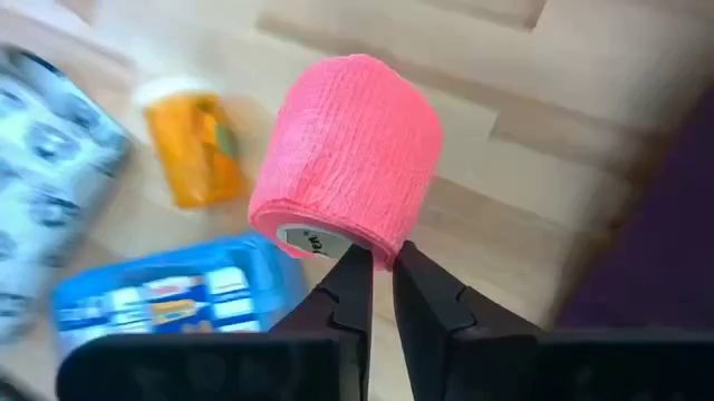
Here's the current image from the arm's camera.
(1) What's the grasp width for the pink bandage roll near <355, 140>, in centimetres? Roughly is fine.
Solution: Around 5 cm, I'd say.
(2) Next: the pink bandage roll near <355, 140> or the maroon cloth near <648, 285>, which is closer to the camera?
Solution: I'd say the pink bandage roll.
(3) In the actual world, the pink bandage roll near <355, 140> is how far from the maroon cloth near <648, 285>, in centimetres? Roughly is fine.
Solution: My estimate is 14 cm.
